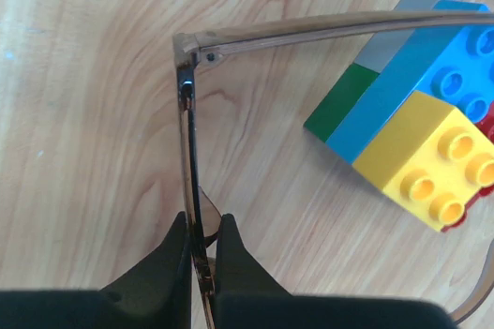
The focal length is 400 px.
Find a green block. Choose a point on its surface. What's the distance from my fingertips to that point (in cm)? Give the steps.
Where the fingertips would meet: at (208, 223), depth ~ 14.9 cm
Green block: at (358, 76), depth ~ 15.1 cm
Forward = object depth - fingertip depth = 15.1 - 14.9 = 0.2 cm
Right of the fingertips ~ 5.6 cm
Down from the fingertips ~ -5.5 cm
Total distance = sqrt(forward**2 + right**2 + down**2) = sqrt(0.2**2 + 5.6**2 + (-5.5)**2) = 7.9 cm
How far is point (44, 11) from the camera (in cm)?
12.7
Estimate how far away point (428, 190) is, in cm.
12.1
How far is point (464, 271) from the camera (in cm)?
24.5
